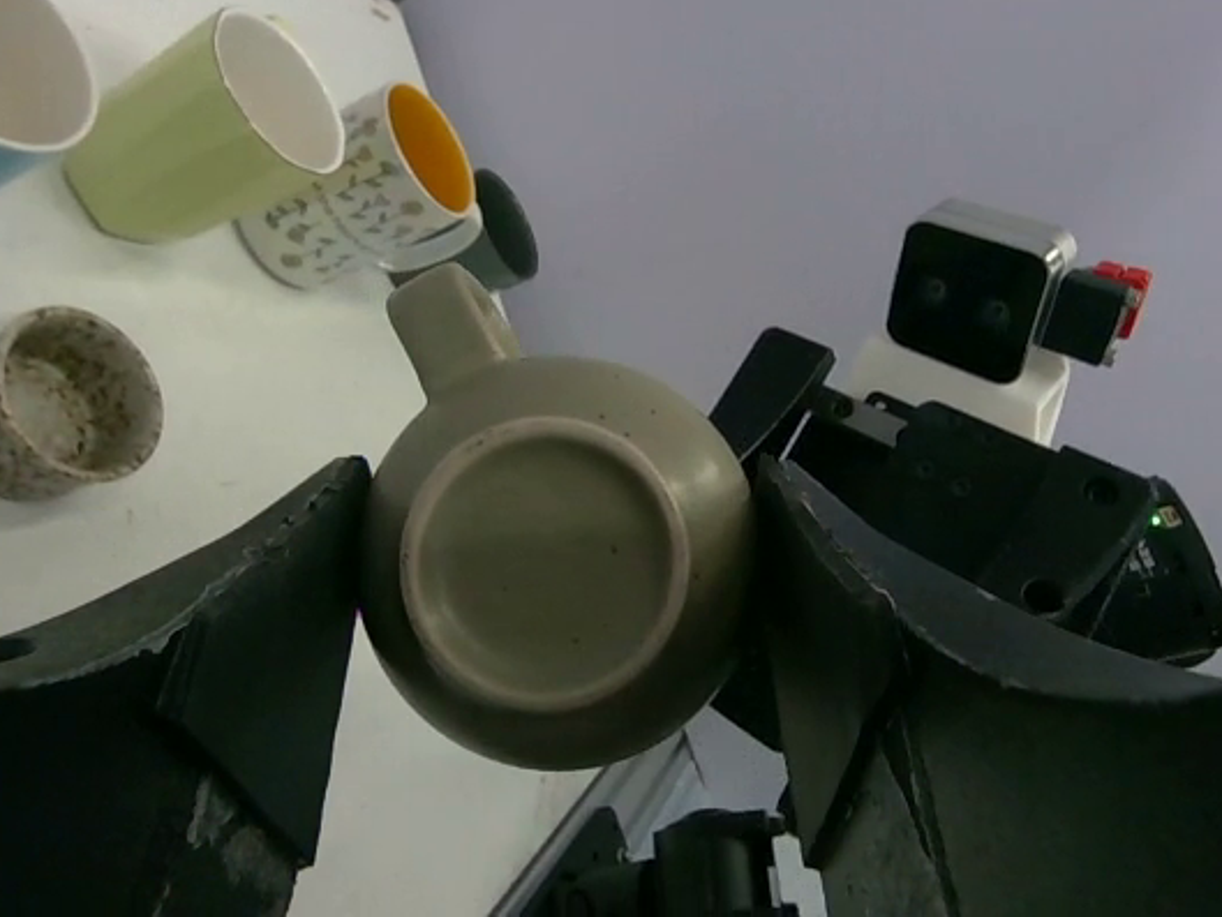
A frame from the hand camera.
Input: How wide must the gripper open to fit around the grey-brown cup at (560, 530)?
Output: 5.5 cm
Input: Which is nearest the camera out of the grey-brown cup at (560, 530) and the speckled cup at (51, 409)?
Output: the grey-brown cup
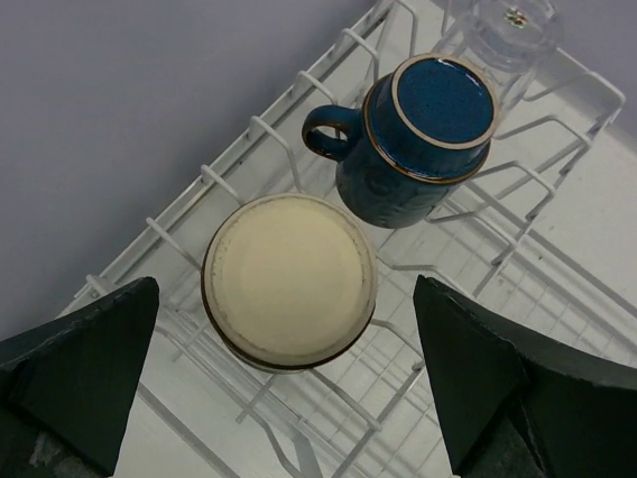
Input: How wide must the gripper open to fit around the navy cup?
Output: 6.1 cm
Input: Which is nearest the camera out of the navy cup and the rack?
Output: the navy cup
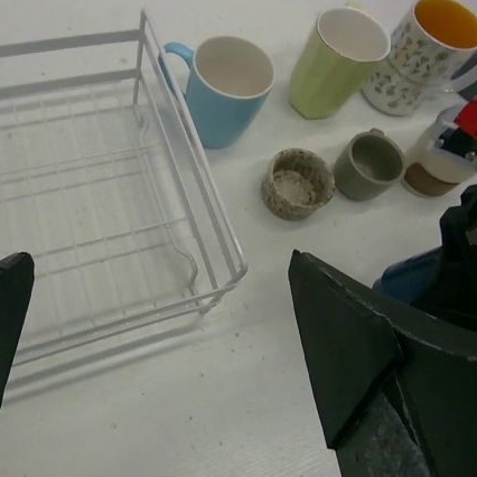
Input: How wide must the gripper open to fit around the light blue cup at (231, 81)?
Output: 9.3 cm
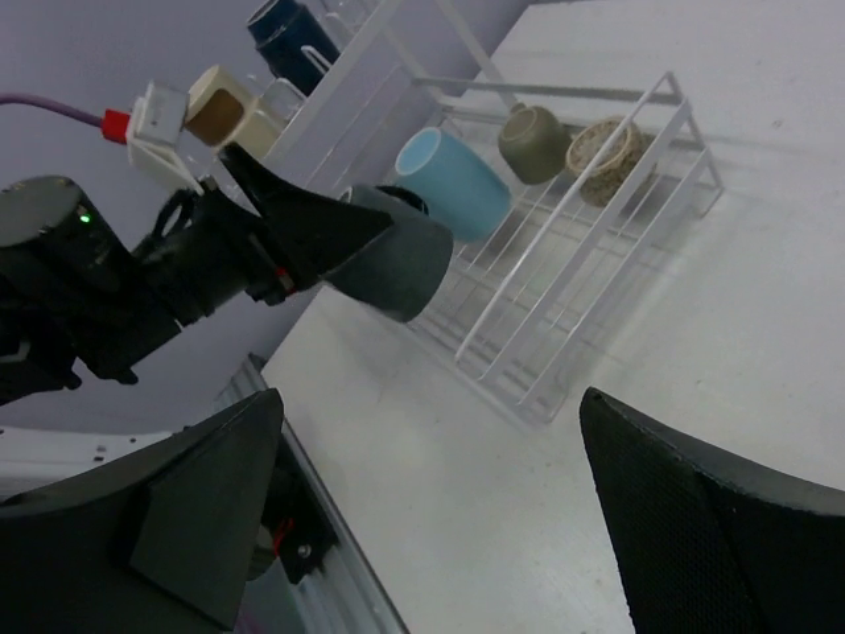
Input: How wide must the gripper open to fit around the mug at (535, 139)?
Output: 6.0 cm
